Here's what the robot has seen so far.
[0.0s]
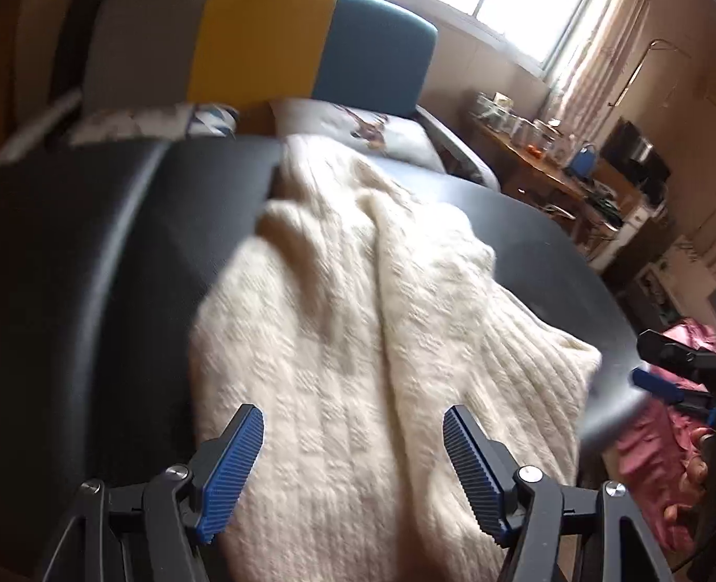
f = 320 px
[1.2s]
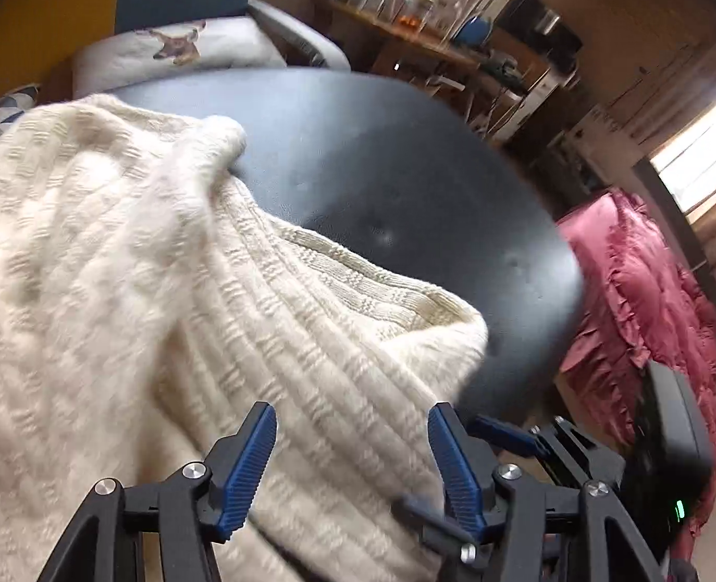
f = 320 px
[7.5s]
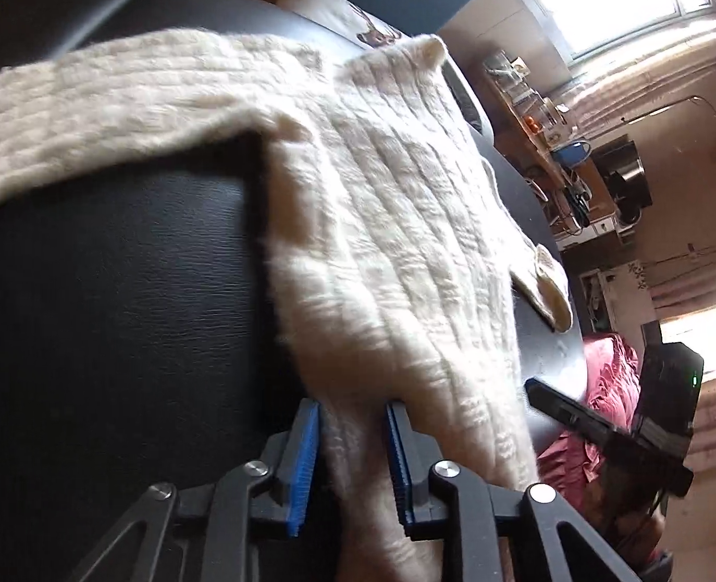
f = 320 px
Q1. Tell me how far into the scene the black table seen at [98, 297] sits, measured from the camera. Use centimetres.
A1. The camera is 10.1 centimeters from the black table seen at [98, 297].

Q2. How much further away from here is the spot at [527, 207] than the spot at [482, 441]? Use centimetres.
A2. 46.5 centimeters farther.

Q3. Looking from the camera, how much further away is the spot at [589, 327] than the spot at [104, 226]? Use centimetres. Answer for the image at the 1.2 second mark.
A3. Estimated 60.1 centimeters.

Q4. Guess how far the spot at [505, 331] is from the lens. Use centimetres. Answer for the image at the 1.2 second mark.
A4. The camera is 32.0 centimeters from the spot at [505, 331].

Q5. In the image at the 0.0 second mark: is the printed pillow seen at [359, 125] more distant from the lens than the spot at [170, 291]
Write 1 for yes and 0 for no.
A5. 1

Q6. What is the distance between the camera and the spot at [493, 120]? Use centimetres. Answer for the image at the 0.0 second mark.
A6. 119.6 centimeters, roughly.

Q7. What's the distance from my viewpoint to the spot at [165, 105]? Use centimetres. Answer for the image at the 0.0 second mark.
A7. Depth: 70.3 centimeters.

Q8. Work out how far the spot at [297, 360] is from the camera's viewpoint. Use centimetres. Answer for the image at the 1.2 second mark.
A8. It's roughly 17.5 centimeters from the lens.

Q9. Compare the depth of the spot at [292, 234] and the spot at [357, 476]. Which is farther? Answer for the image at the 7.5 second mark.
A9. Looks like the spot at [292, 234].

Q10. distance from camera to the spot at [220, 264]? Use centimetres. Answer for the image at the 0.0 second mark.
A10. Somewhere near 29.9 centimeters.

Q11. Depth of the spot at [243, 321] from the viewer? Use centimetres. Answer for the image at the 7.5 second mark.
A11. Roughly 14.0 centimeters from the viewpoint.

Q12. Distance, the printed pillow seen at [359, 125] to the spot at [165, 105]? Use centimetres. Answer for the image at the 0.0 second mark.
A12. Approximately 58.1 centimeters.

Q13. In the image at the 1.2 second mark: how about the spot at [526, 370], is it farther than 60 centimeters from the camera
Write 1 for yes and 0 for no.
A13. 0

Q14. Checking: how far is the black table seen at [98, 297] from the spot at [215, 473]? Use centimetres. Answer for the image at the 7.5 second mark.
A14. I'd say 8.9 centimeters.

